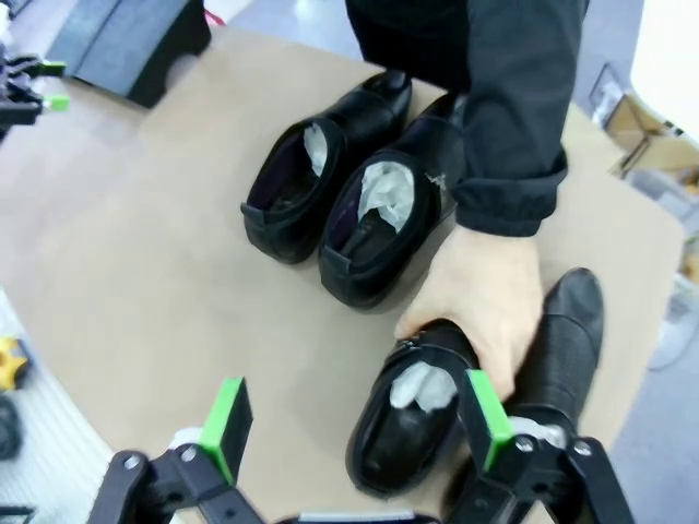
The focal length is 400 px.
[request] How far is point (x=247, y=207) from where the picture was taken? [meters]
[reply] 0.336m
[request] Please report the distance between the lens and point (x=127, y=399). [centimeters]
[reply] 40.1cm
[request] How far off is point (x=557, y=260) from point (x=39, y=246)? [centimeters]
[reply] 72.6cm
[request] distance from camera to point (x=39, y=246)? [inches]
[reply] 19.7in
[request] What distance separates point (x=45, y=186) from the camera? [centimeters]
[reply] 54.0cm
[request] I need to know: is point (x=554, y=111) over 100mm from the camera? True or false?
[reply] True
